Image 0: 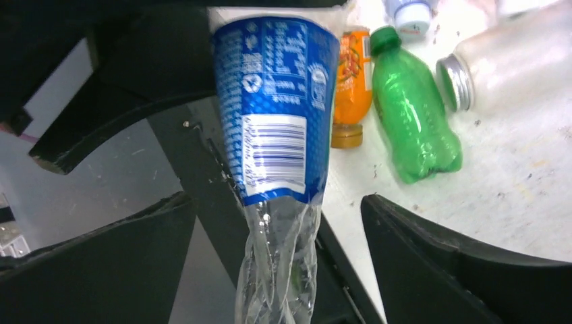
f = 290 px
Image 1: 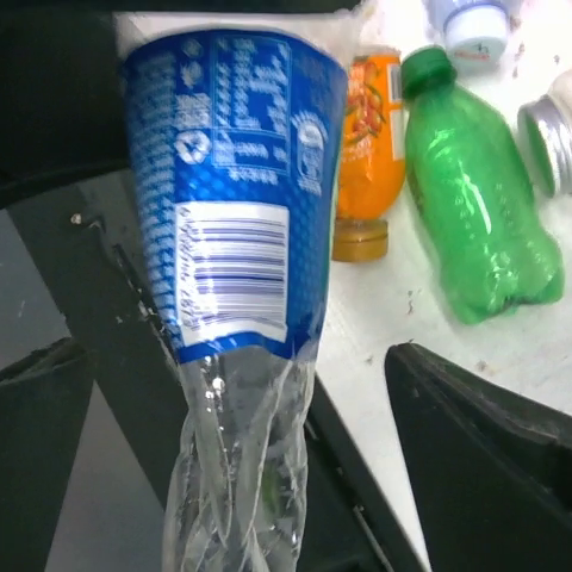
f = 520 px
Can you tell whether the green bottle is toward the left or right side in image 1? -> right
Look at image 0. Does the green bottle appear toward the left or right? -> right
